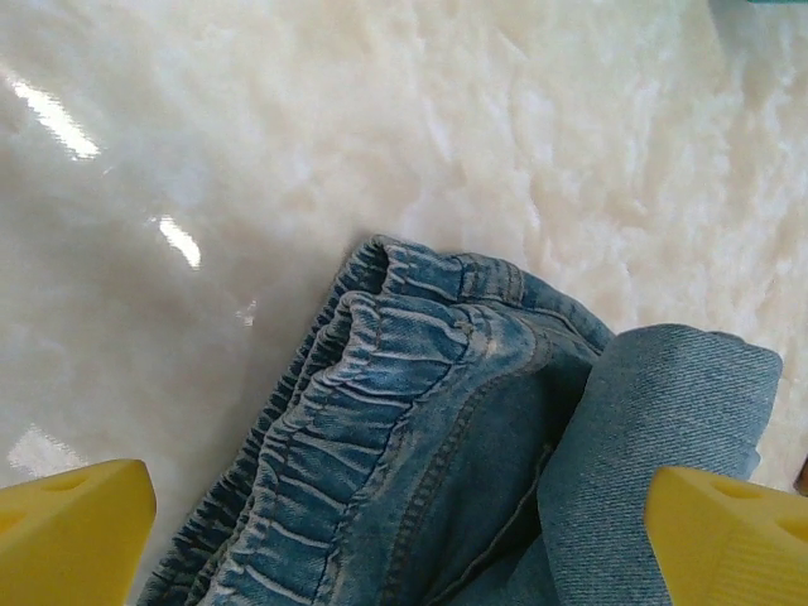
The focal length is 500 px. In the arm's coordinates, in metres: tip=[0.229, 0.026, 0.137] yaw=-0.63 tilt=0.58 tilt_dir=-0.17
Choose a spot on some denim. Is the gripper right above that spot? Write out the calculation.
Denim: at (456, 447)
Spot straight below the gripper: (239, 335)
Error right in the image ≈ 0.059 m
Error up in the image ≈ -0.033 m
Image right, in the arm's axes = (cos(yaw), sin(yaw)) = (cos(-0.63), sin(-0.63)) = (0.808, -0.589)
Image up, in the arm's axes = (-sin(yaw), cos(yaw)) = (0.589, 0.808)
Move = error right × image right + error up × image up = 0.059 × (0.808, -0.589) + (-0.033) × (0.589, 0.808) = (0.028, -0.061) m
Target = tip + move = (0.229, 0.026) + (0.028, -0.061) = (0.257, -0.035) m
Distance to move = √(0.028² + (-0.061)²) = 0.067 m
Lined up (within 0.02 m)? 0.067 ≥ 0.02, so no
